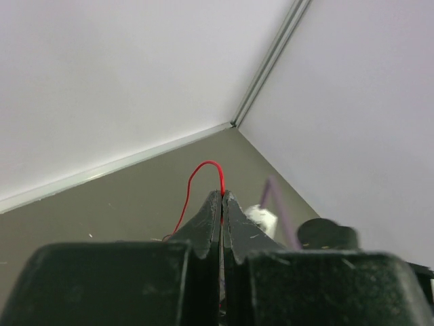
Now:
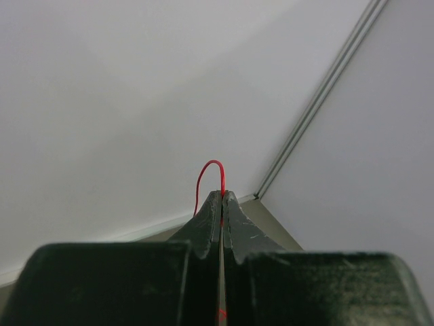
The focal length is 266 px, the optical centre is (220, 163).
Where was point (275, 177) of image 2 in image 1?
[255, 101]
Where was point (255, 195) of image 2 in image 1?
[232, 123]
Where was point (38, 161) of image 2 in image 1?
out of view
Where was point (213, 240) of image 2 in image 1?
on the gripper
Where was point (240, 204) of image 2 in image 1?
[214, 134]
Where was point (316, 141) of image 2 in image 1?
[303, 51]
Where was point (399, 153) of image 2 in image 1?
[408, 56]
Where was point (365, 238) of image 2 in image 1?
[357, 165]
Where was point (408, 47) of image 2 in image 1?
out of view
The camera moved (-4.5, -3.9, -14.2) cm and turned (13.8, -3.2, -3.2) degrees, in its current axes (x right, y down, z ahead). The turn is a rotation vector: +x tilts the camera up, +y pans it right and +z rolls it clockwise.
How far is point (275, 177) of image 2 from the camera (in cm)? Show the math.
In image 1: (255, 101)
Lens distortion: small
With the camera's turn undone = (255, 101) rotated by (-13.8, 3.2, 3.2) degrees = (271, 168)
Shift in y = 168 − 177 = -9 px, too small to triangulate
Depth ≈ 102.2 cm
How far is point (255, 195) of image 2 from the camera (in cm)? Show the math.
In image 1: (232, 123)
Lens distortion: small
With the camera's turn undone = (232, 123) rotated by (-13.8, 3.2, 3.2) degrees = (247, 189)
Shift in x = 247 − 255 = -8 px, too small to triangulate
Depth ≈ 108.2 cm
